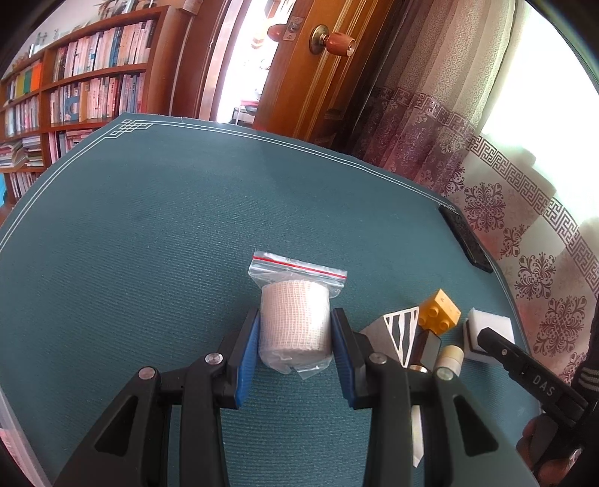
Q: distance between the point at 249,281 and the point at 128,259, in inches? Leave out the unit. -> 3.7
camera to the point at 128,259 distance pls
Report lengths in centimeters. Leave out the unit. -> 13.5
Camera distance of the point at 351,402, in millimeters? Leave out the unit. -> 64
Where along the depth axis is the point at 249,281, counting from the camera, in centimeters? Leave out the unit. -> 15.8
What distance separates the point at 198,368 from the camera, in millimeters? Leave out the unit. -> 69
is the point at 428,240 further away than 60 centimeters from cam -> No.
